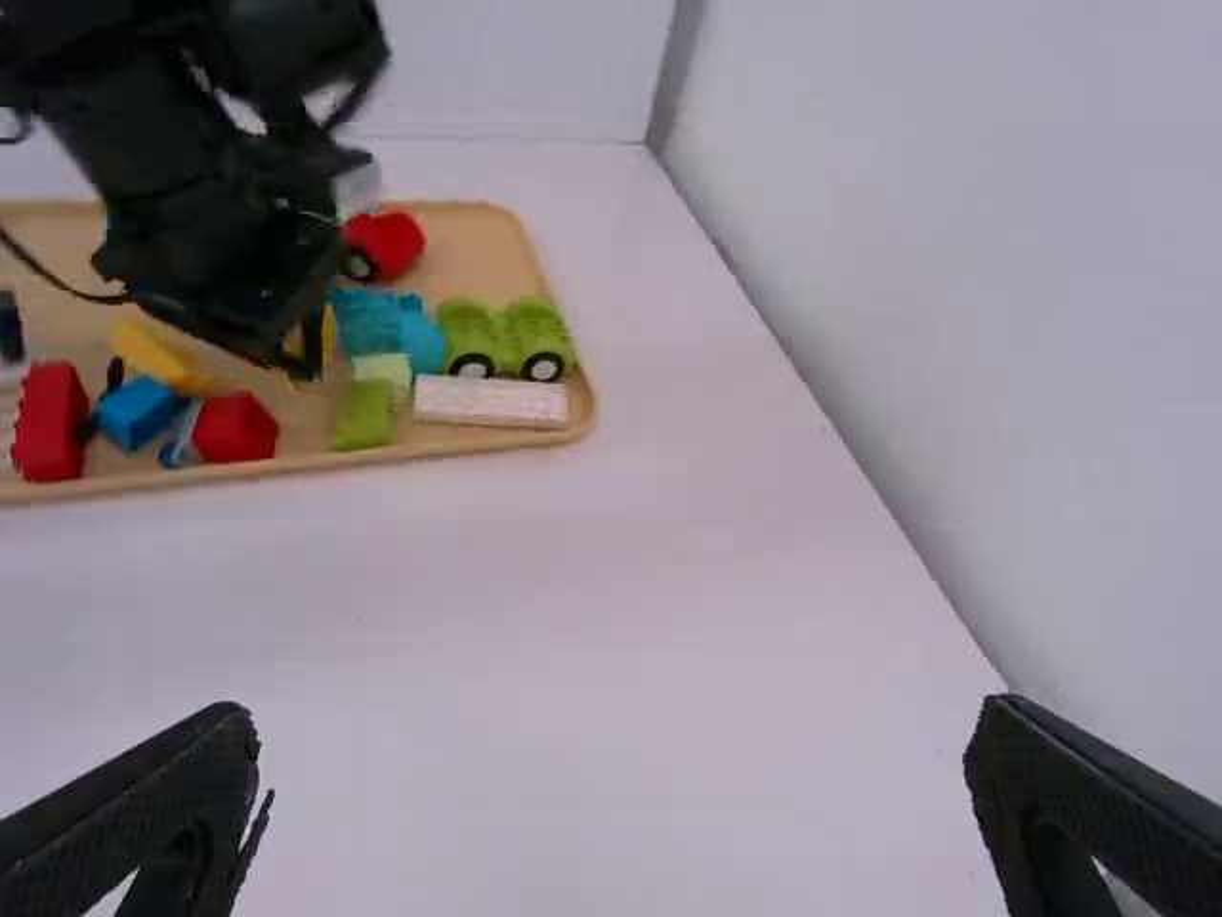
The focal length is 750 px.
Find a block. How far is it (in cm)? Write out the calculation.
Pixel: (447, 400)
Opposite edges: (414, 398), (567, 407)
Apparent size = √((567 - 414)² + (407 - 398)²) = 153 px
Actual size ≈ 9.5 cm
Depth = focal length · actual size / apparent size = 750 · 9.5 / 153 = 46.6 cm
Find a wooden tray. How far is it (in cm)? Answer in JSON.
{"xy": [482, 256], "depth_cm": 59.2}
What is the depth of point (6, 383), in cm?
39.9
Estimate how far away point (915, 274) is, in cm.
49.5
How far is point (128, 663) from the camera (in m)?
0.342
